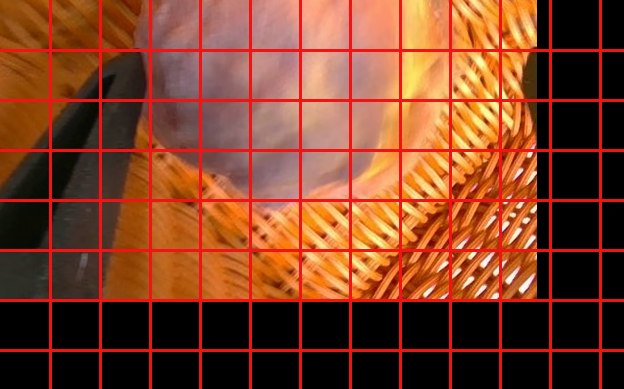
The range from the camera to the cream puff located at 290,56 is 11.9 centimeters.
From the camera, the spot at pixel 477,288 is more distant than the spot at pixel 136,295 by 8.0 centimeters.
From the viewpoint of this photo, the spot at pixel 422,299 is 22.0 centimeters away.
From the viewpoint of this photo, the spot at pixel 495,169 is 23.2 centimeters away.
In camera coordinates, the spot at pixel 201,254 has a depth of 17.3 centimeters.
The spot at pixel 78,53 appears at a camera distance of 16.8 centimeters.
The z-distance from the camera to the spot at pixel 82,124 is 9.7 centimeters.
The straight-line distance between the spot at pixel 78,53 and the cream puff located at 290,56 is 7.7 centimeters.
